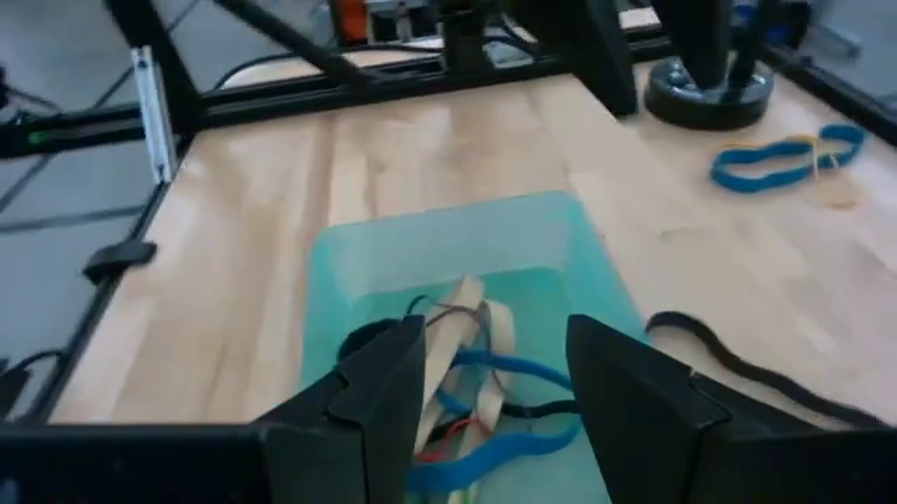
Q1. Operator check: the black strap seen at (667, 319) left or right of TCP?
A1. Right.

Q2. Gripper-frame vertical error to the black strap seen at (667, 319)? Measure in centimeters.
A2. Down: 9.6 cm.

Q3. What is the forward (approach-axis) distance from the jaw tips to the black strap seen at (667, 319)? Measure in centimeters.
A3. Approx. 18.1 cm.

